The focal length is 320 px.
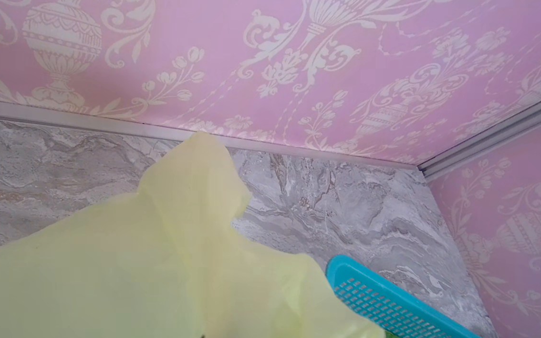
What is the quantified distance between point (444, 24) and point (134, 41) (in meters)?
0.41

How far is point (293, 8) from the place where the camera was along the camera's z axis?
38.4 centimetres

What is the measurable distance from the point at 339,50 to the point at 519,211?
598 millimetres

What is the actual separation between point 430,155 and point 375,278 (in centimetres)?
53.7

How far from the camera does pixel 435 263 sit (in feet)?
2.44

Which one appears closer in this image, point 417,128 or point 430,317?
point 430,317

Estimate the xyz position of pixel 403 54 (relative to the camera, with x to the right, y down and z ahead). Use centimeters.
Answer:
(18.9, -15.8, 50.8)

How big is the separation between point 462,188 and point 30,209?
3.020 feet

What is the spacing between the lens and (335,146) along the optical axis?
2.368 feet

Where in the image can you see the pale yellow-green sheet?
(62, 332)

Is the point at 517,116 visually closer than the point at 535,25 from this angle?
No

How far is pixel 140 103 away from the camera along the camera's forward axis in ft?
1.47

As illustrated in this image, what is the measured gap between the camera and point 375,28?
0.45 meters

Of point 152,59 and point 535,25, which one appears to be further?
point 535,25

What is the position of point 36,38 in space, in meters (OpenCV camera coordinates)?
(-0.260, -0.136, 0.319)

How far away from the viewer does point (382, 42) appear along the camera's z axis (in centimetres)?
47.5

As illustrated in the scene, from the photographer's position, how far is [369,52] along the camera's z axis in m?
0.48

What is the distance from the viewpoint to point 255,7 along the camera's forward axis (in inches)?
14.54
